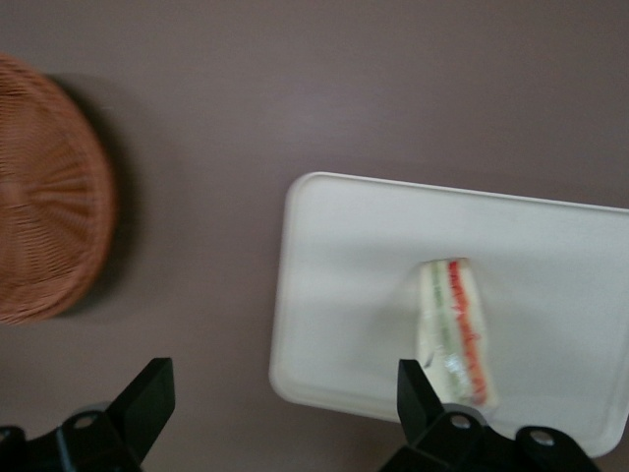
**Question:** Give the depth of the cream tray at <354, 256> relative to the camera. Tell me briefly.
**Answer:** 0.413 m, roughly.

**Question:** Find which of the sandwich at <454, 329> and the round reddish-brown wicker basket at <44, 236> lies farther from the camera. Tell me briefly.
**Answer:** The round reddish-brown wicker basket, it's more distant.

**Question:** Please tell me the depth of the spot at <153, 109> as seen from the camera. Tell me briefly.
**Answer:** Depth: 0.418 m.

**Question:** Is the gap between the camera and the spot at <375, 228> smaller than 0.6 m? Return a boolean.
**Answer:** true

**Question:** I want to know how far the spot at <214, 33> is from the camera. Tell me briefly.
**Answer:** Roughly 0.394 m.

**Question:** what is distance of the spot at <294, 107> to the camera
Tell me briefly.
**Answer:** Maybe 0.395 m.

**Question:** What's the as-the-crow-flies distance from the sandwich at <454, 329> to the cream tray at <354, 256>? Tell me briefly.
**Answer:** roughly 0.124 m

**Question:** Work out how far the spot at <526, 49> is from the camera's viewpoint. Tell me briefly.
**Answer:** Estimated at 0.354 m.

